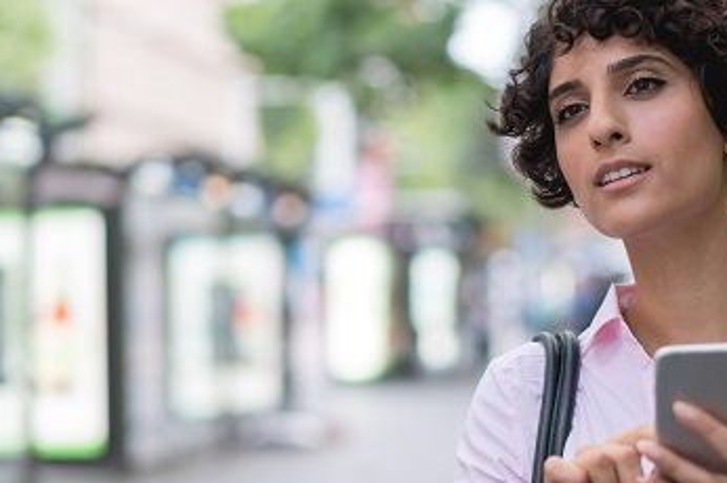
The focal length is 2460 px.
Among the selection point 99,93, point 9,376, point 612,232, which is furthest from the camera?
point 99,93

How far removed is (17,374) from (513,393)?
14.4 metres

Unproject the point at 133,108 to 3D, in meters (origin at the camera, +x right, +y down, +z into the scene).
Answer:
(-6.96, -4.03, 74.77)

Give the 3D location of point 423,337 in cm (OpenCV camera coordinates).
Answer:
(94, 150, 3872)

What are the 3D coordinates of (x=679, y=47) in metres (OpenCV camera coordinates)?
(0.29, -0.18, 2.23)

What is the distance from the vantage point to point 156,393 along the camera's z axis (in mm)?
23864

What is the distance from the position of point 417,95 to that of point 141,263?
12.8m

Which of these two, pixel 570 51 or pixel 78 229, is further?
pixel 78 229

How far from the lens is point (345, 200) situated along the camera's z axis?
54.9 m

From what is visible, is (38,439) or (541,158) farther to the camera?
(38,439)

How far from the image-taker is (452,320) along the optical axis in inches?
1547

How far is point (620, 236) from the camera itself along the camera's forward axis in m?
2.21

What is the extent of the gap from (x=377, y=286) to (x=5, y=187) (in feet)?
62.4

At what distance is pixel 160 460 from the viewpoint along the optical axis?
20.8 meters

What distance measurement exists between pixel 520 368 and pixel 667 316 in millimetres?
145

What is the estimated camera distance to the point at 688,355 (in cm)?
176

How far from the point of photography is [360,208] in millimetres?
77998

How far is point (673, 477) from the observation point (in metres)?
1.80

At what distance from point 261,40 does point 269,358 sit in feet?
31.8

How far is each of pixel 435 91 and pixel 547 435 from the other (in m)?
34.2

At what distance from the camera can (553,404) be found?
86.9 inches

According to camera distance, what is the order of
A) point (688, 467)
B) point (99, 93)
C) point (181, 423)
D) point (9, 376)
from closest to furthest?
1. point (688, 467)
2. point (9, 376)
3. point (181, 423)
4. point (99, 93)
